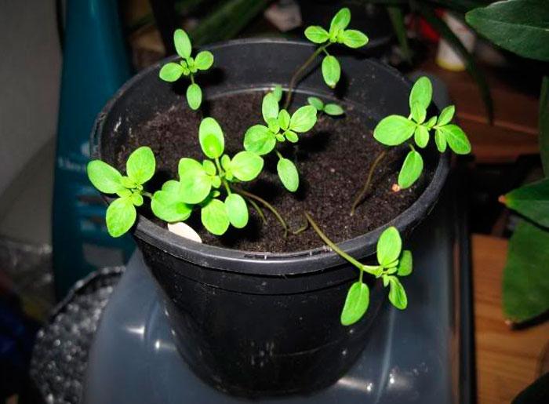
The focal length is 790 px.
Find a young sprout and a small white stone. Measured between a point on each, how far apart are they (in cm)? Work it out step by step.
Young sprout: pixel (419, 133), depth: about 25.7 cm
Small white stone: pixel (184, 231), depth: about 27.7 cm
Difference across the image: about 8.5 cm
Depth difference = 27.7 - 25.7 = 2.0 cm
Distance = sqrt(difference across the image^2 + depth difference^2) = sqrt(8.5^2 + 2.0^2) = 8.7 cm
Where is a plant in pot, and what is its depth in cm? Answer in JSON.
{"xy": [270, 187], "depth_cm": 30.9}
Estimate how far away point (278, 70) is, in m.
0.336
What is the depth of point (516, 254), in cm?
33.4
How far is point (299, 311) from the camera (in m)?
0.270
